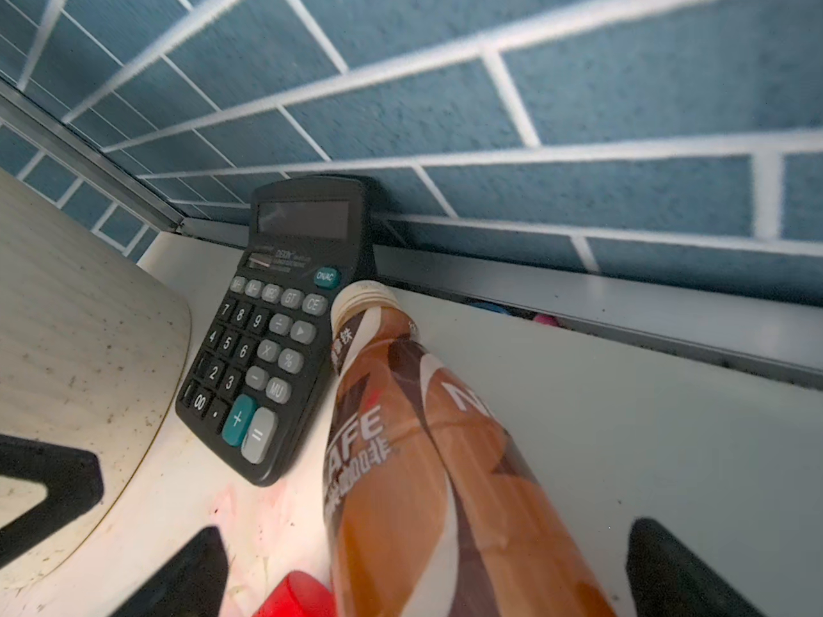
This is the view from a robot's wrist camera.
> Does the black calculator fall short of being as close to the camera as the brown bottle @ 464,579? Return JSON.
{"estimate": "yes"}
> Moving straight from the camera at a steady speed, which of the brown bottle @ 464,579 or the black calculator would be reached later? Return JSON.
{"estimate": "the black calculator"}
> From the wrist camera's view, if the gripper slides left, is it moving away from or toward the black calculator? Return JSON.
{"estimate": "toward"}
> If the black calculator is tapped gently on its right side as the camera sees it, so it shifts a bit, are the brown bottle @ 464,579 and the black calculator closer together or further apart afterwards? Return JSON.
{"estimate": "further apart"}
